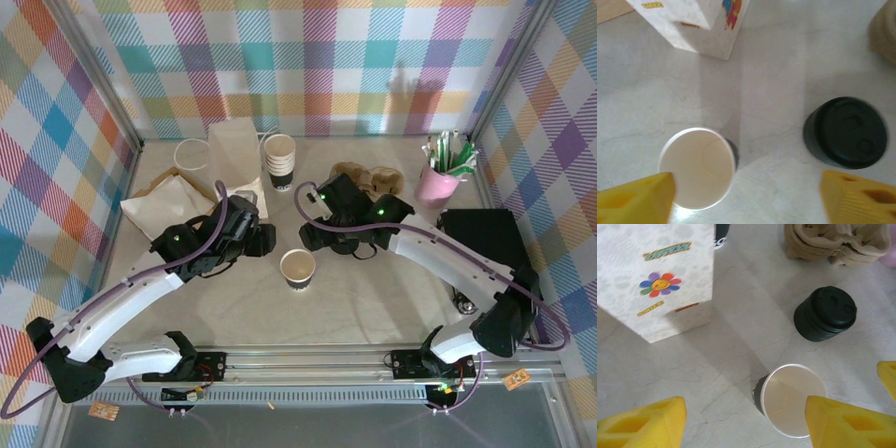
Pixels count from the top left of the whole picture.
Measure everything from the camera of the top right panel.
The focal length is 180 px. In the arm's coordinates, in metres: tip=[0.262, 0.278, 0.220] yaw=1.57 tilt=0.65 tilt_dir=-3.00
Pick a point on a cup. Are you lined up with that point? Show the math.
Cup: pixel (697, 168)
Where the gripper would land if lowered vertically: (760, 157)
Error right in the picture ≈ -0.096 m
Error up in the picture ≈ -0.015 m
Picture right, in the arm's axes = (cos(yaw), sin(yaw)) = (cos(1.57), sin(1.57)) = (0.001, 1.000)
Picture up, in the arm's axes = (-sin(yaw), cos(yaw)) = (-1.000, 0.001)
Move = error right × picture right + error up × picture up = -0.096 × (0.001, 1.000) + (-0.015) × (-1.000, 0.001) = (0.015, -0.096) m
Goal = tip + move = (0.262, 0.278) + (0.015, -0.096) = (0.277, 0.182) m
Distance to move = √(0.015² + (-0.096)²) = 0.097 m
Lined up (within 0.02 m)? 0.097 ≥ 0.02, so no
